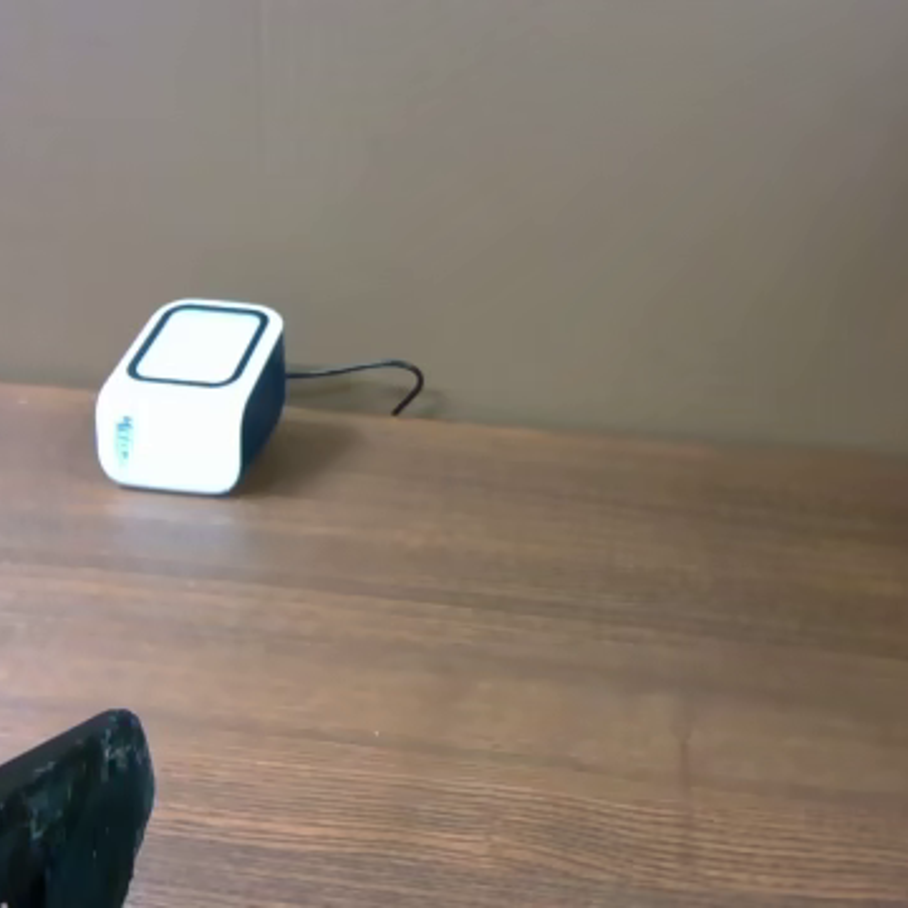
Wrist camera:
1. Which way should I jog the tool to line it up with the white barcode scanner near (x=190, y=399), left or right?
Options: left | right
left
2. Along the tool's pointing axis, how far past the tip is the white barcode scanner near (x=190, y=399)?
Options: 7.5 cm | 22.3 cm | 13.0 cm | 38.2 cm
38.2 cm
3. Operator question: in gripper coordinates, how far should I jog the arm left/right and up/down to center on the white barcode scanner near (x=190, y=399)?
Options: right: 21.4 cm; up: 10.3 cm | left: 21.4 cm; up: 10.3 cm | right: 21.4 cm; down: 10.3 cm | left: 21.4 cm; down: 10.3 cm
left: 21.4 cm; down: 10.3 cm
